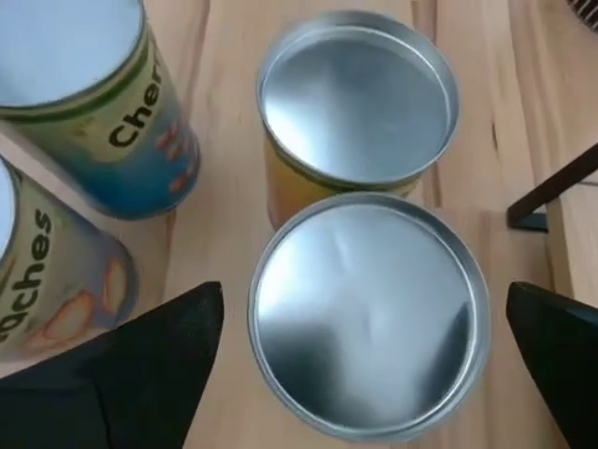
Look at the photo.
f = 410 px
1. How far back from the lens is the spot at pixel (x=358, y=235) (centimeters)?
Approximately 11.5 cm.
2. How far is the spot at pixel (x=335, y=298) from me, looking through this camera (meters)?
Approximately 0.110 m.
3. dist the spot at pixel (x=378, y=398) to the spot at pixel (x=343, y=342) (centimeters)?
Approximately 1.7 cm.
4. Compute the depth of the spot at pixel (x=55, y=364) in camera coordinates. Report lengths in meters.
Approximately 0.066 m.
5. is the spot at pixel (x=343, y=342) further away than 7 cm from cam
Yep.
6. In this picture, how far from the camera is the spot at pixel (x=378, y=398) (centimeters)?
Approximately 10.2 cm.
